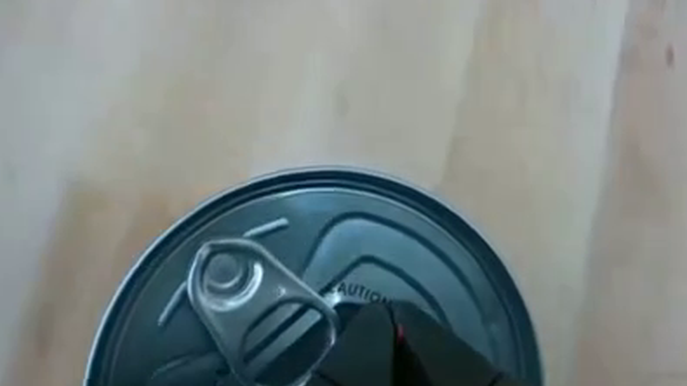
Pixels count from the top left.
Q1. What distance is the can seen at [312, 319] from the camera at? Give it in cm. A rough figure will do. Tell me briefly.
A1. The range from the camera to the can seen at [312, 319] is 12 cm.

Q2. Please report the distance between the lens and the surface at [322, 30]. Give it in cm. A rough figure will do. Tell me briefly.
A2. The z-distance from the camera to the surface at [322, 30] is 13 cm.

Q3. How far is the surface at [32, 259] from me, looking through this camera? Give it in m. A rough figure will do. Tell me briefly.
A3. The camera sees the surface at [32, 259] at a depth of 0.11 m.

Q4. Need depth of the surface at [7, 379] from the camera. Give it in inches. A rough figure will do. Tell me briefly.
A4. From the lens, the surface at [7, 379] is about 4 in away.

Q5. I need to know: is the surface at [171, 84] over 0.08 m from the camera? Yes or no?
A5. Yes

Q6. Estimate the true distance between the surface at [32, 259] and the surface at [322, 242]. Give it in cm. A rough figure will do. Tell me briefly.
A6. Between the surface at [32, 259] and the surface at [322, 242], the distance is 6 cm.

